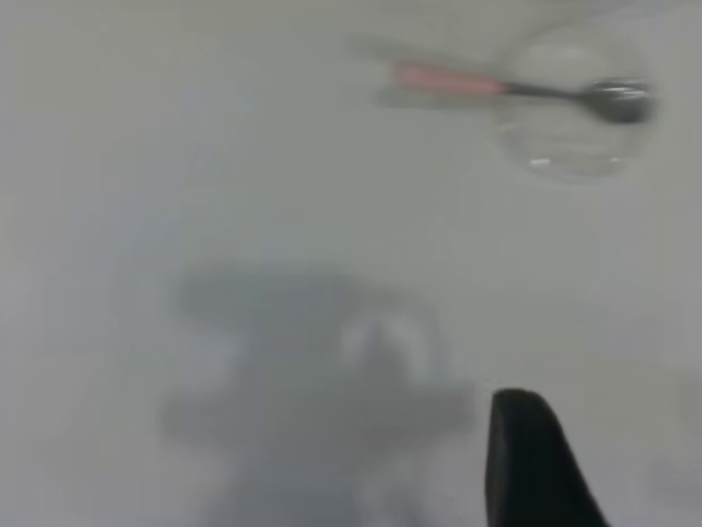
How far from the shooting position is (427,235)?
0.424m

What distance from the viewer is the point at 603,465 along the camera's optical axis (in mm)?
418

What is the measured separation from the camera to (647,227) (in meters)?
0.427

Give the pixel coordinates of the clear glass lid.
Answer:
(572, 139)

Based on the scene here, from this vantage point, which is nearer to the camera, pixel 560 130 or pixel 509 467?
pixel 509 467

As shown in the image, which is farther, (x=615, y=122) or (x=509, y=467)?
(x=615, y=122)

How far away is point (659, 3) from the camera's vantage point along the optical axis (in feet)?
1.430

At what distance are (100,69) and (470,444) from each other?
287 mm

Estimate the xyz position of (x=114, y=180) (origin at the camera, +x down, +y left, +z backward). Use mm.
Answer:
(-45, 129, -422)

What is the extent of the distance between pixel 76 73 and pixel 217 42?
79mm

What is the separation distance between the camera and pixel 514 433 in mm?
108

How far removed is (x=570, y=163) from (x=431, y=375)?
5.50 inches

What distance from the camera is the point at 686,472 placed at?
0.410 ft

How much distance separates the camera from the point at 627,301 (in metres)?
0.424

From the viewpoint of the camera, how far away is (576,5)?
0.434m

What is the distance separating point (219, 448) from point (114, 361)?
2.90 inches

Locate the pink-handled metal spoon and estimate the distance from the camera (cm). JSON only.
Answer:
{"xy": [512, 85], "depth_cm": 43.0}

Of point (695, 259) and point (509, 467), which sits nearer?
point (509, 467)

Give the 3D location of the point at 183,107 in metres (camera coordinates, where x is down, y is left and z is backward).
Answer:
(-0.086, 0.092, -0.426)
